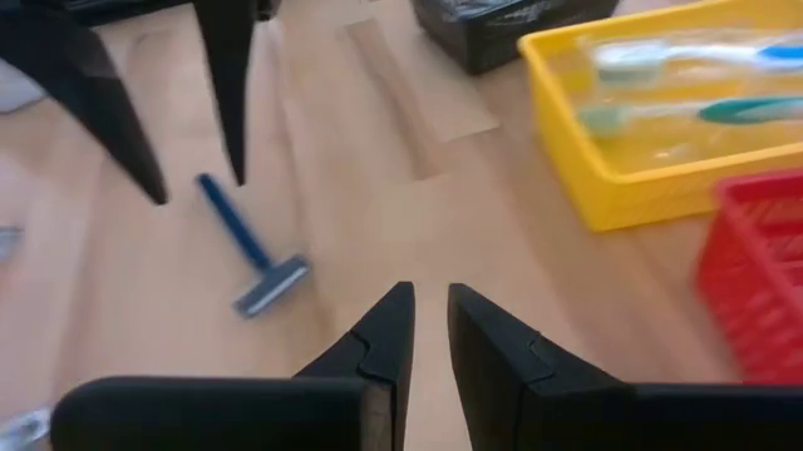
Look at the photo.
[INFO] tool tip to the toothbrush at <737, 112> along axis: 10.8 cm
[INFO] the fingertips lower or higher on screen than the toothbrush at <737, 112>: Lower
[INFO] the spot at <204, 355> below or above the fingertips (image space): Below
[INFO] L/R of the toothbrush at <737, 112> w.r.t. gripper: Right
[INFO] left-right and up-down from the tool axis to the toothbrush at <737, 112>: Right by 15.4 cm, up by 4.0 cm
